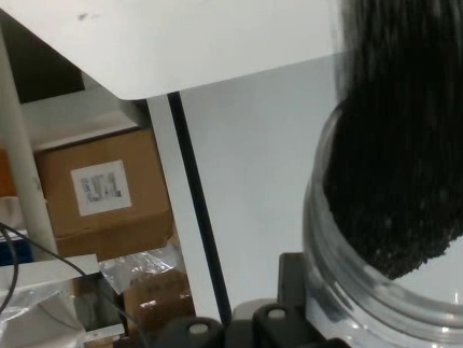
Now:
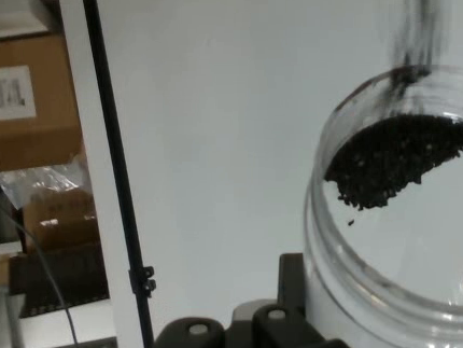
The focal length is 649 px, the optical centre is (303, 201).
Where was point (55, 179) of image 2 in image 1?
[151, 262]
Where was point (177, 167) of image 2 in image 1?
[263, 241]
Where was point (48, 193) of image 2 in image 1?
[146, 276]
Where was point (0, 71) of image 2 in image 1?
[97, 167]
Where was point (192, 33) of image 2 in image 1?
[268, 113]
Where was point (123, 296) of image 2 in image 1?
out of view
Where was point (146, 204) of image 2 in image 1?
[237, 279]
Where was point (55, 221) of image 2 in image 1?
[153, 302]
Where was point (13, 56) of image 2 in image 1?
[107, 152]
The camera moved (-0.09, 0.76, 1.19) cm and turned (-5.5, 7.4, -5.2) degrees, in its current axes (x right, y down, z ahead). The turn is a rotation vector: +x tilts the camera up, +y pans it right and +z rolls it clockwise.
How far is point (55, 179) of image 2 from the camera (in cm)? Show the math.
Match in image 1: (151, 262)
Lens distortion: small
Corrected for the turn = (151, 262) rotated by (5.5, -7.4, 5.2) degrees = (58, 182)
Parallax in x = 58 - 55 = 3 px, too small to triangulate
Depth ~ 140.5 cm
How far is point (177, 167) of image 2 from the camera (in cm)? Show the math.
Match in image 1: (263, 241)
Lens distortion: small
Corrected for the turn = (263, 241) rotated by (5.5, -7.4, 5.2) degrees = (177, 171)
Parallax in y = 171 - 167 = 4 px, too small to triangulate
Depth ~ 110.8 cm
